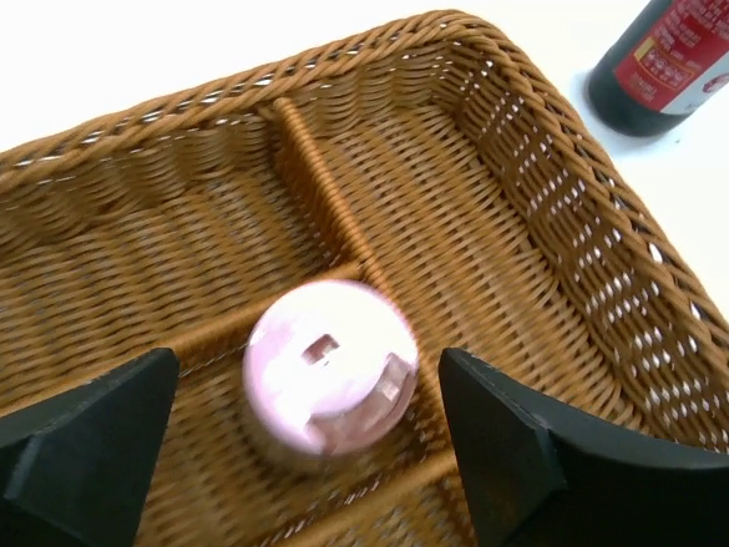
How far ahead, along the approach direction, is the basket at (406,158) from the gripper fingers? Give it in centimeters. 15.7 centimeters
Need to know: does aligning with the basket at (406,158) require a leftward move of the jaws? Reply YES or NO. NO
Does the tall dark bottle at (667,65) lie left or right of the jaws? right
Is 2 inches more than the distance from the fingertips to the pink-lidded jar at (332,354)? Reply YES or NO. YES
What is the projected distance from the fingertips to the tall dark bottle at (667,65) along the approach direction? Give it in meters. 0.184 meters
